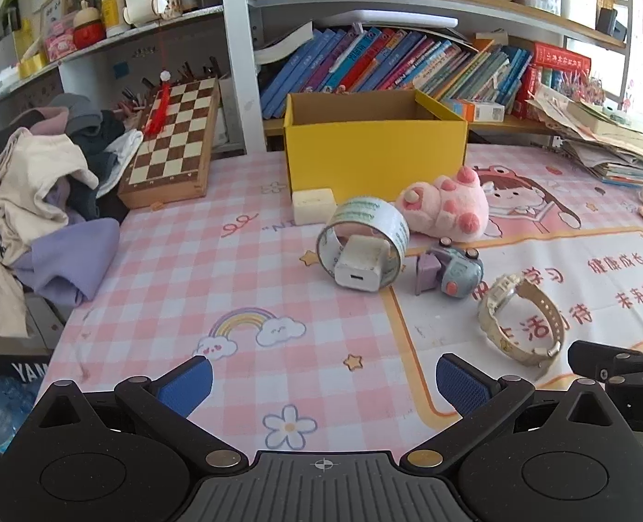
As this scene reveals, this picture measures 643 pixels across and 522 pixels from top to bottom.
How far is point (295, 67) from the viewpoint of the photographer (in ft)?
2.02

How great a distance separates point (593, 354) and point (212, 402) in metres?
0.26

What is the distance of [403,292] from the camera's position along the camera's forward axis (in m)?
0.33

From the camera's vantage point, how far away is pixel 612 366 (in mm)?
107

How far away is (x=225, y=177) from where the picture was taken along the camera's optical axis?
563 mm

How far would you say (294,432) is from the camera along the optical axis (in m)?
0.23

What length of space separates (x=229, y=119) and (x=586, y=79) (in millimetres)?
912

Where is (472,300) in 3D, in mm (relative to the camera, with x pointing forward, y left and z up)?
(315, -148, -38)

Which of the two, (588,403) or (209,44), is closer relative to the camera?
(588,403)

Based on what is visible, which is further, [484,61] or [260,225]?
[484,61]

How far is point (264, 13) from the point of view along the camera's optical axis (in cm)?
68.2

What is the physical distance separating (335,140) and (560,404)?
1.265 ft

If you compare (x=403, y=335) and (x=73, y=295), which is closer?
(x=403, y=335)

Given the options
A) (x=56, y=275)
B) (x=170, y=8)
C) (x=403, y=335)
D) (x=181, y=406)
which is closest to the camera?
(x=181, y=406)

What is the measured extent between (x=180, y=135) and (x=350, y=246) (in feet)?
1.26

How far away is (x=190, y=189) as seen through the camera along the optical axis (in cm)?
49.3

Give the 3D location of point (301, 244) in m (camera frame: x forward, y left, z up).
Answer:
(0.400, 0.023, 0.020)

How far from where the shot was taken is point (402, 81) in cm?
64.5

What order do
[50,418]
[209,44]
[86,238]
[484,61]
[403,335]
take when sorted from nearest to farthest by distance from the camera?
1. [50,418]
2. [403,335]
3. [86,238]
4. [484,61]
5. [209,44]

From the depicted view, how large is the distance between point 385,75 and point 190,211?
0.48 metres

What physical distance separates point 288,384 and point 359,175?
285mm

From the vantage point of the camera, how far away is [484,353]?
0.872 feet

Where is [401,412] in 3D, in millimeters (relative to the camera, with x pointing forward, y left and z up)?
(234, -59, -113)
